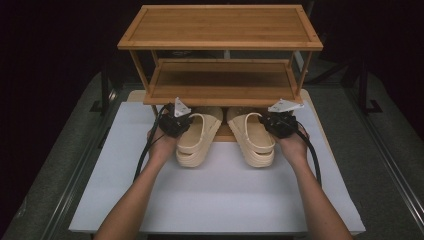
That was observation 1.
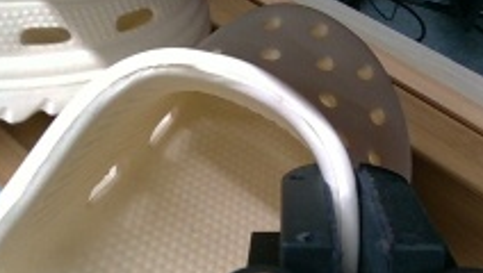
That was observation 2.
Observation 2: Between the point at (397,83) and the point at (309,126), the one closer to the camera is the point at (309,126).
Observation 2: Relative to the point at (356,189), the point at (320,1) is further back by 0.301 m.
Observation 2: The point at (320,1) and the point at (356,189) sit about 0.326 m from each other.
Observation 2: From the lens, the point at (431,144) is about 0.272 m away.
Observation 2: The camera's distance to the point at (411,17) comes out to 1.743 m.
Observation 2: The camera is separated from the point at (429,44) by 1.645 m.
